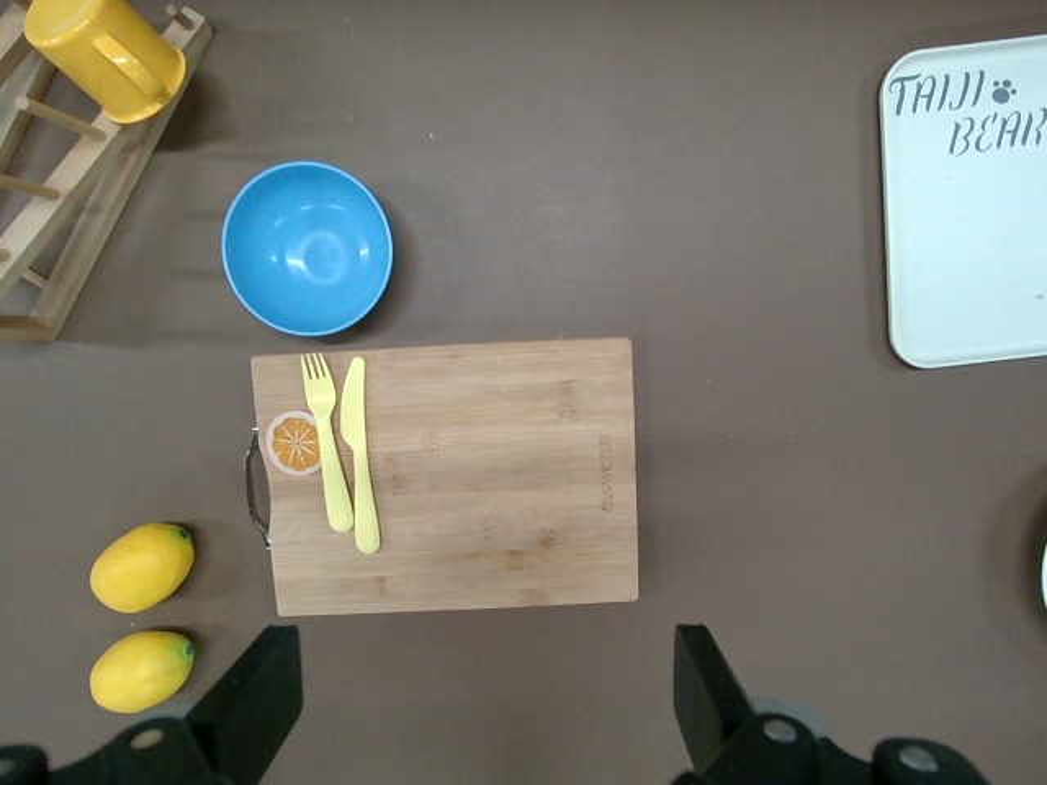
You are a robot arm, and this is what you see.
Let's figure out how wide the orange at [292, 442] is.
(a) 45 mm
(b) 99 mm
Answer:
(a)
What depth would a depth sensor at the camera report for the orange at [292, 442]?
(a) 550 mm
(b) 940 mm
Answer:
(a)
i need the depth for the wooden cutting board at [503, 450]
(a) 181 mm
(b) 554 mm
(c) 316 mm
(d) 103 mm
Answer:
(b)
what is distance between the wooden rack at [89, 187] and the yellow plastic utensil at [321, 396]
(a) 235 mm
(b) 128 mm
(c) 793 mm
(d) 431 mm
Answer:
(a)
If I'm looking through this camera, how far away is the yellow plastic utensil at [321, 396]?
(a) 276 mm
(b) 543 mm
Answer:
(b)
